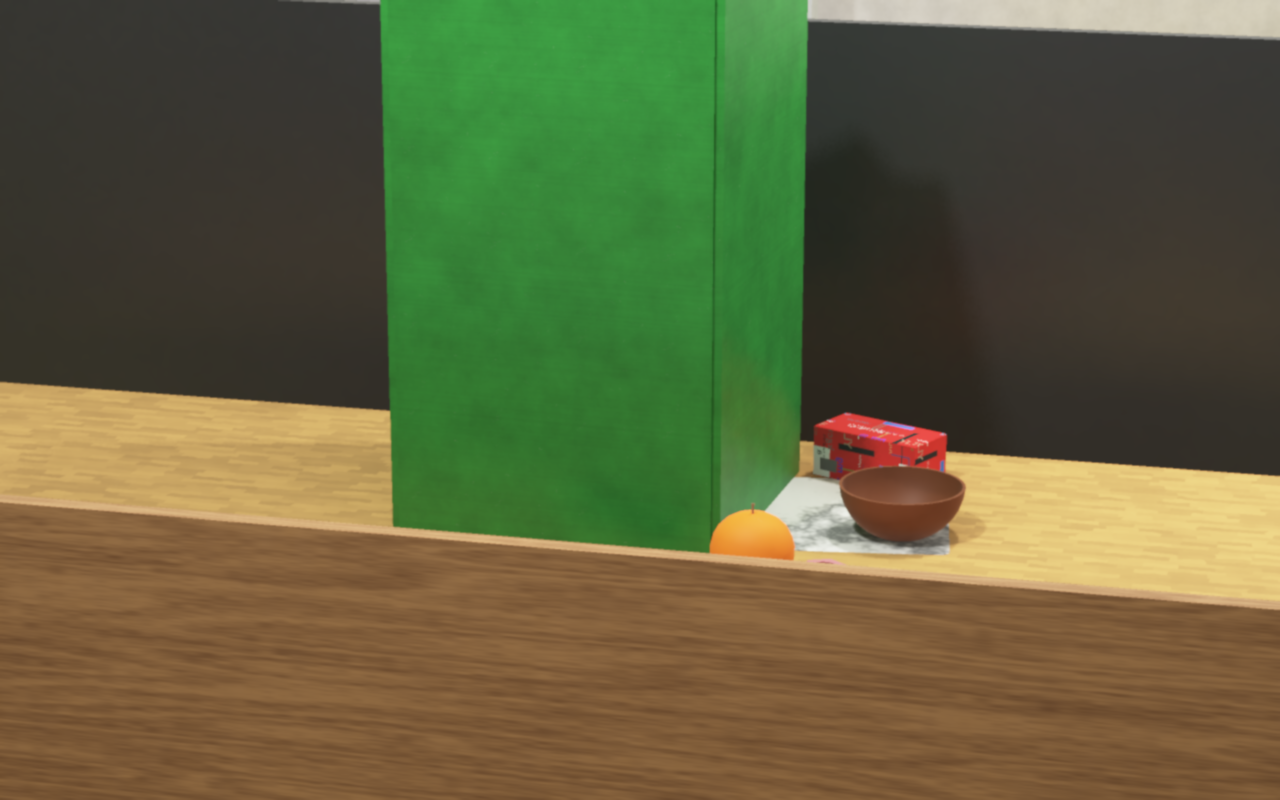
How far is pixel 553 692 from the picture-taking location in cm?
247.6

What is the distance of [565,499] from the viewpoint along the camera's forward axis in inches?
111.79

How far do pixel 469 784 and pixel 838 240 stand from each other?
3.543 ft

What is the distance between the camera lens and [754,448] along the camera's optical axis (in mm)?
2902

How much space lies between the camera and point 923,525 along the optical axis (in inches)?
111.90

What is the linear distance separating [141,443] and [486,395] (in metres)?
0.54

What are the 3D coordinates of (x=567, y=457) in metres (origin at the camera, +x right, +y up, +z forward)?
(-0.071, -0.056, 2.827)

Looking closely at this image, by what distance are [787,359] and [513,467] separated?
0.34 meters

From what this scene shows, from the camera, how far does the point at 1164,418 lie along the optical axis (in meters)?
3.35

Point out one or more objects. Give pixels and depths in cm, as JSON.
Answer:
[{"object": "bowl", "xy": [902, 500], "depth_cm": 294.1}]

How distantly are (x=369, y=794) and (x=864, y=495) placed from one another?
2.147 feet

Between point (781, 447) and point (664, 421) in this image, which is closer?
point (664, 421)

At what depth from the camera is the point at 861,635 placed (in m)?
2.39

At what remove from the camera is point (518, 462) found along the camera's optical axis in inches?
111.98

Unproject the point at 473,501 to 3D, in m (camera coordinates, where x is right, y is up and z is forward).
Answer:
(-0.166, -0.101, 2.871)

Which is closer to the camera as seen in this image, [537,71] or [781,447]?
[537,71]

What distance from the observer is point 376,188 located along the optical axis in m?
3.51

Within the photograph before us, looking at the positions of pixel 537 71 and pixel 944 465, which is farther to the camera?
pixel 944 465
